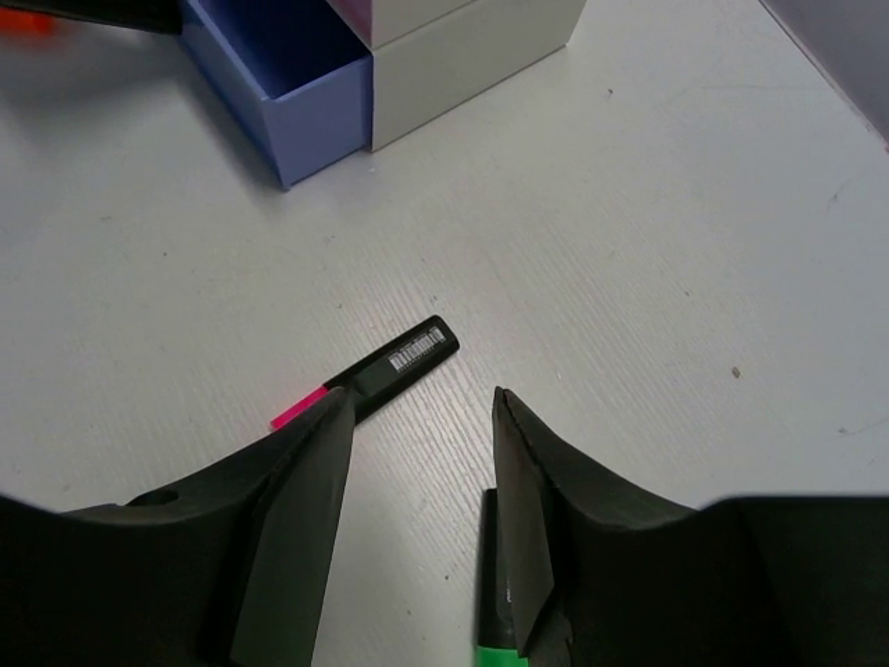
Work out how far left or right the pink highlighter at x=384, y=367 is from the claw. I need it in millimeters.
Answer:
Left by 26 mm
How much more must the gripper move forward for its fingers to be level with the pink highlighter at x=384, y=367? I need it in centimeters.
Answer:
8.7 cm
